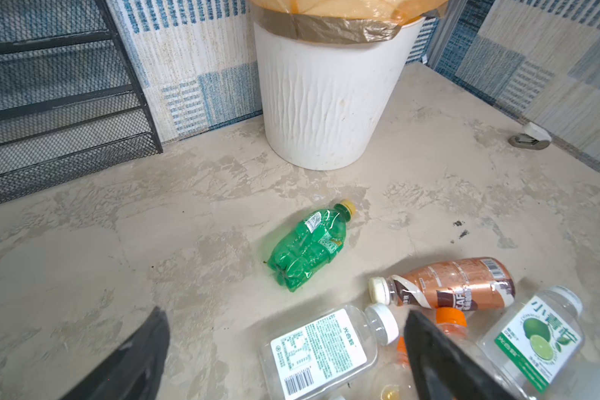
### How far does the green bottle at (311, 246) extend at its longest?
Around 15.5 cm, longest side.

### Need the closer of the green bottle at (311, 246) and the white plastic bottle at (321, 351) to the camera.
I'd say the white plastic bottle.

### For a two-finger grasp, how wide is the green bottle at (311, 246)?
6.5 cm or so.

